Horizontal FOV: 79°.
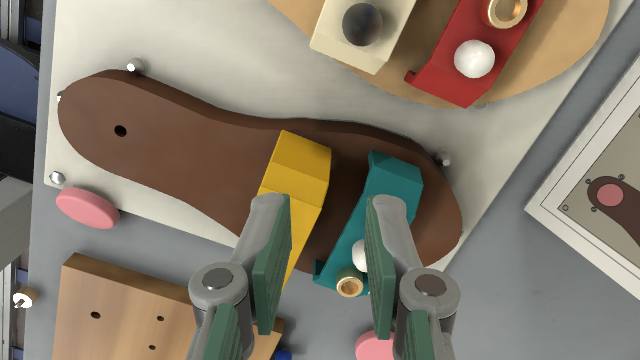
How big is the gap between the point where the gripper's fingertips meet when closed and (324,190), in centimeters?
5.3

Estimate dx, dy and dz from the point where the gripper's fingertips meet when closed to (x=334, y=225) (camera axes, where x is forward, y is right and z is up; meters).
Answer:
(0.109, 0.007, -0.006)

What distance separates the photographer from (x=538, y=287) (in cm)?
29.9

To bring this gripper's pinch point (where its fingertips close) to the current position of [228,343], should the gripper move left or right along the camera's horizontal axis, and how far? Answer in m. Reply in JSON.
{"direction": "left", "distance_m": 0.023}

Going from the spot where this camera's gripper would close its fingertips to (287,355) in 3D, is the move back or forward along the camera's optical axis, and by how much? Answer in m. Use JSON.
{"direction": "forward", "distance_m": 0.195}

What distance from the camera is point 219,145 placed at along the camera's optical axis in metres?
0.222

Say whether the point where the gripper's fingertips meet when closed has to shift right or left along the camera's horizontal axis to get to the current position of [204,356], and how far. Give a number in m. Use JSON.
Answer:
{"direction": "left", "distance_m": 0.026}

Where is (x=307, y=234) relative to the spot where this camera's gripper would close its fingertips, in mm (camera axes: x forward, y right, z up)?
(52, -8, -3)

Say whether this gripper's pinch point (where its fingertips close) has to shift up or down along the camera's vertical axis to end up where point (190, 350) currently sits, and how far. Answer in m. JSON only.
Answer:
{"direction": "down", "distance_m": 0.017}

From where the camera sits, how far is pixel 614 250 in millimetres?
219

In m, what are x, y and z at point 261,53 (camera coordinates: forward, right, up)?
(0.218, -0.032, 0.070)

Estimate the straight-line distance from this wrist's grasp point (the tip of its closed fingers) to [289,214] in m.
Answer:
0.019

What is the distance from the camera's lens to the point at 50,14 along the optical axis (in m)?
0.225

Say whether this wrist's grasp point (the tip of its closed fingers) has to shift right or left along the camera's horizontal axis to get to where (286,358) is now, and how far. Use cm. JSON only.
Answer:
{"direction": "left", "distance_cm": 3.0}

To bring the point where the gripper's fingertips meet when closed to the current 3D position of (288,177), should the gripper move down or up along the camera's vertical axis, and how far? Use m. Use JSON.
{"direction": "up", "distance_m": 0.024}

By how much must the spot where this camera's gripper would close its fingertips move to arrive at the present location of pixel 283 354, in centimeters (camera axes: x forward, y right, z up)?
(19.5, -3.3, -12.4)

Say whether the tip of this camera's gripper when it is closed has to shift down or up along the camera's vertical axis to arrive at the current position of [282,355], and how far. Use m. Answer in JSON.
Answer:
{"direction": "down", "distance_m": 0.124}

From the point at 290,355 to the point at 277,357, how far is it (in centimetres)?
1.1
